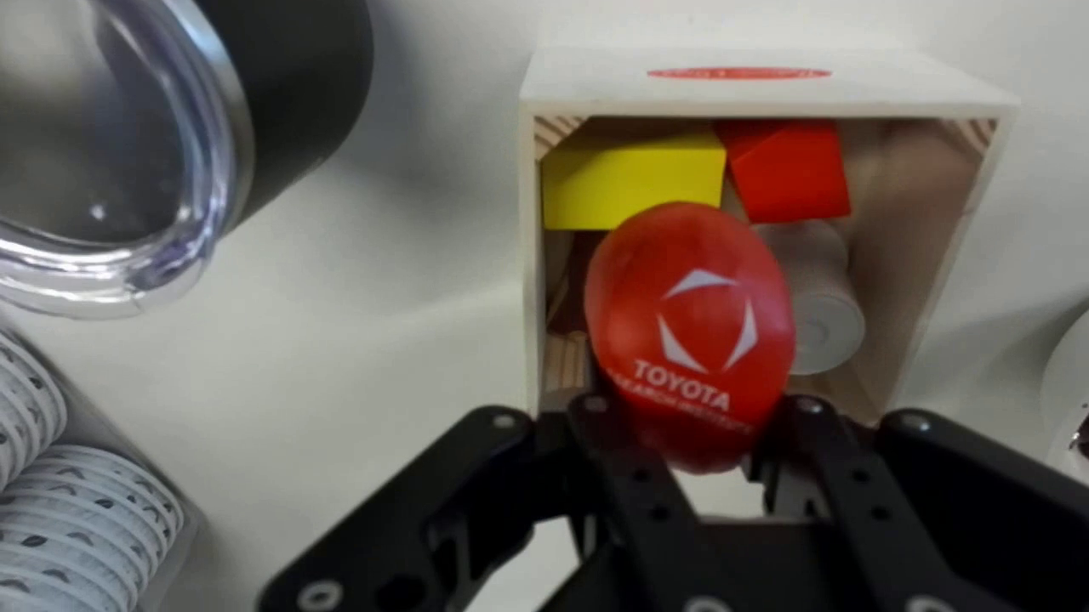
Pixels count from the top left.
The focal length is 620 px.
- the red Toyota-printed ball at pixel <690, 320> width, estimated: 4.2 cm
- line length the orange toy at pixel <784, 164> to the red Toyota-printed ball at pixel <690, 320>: 8.6 cm
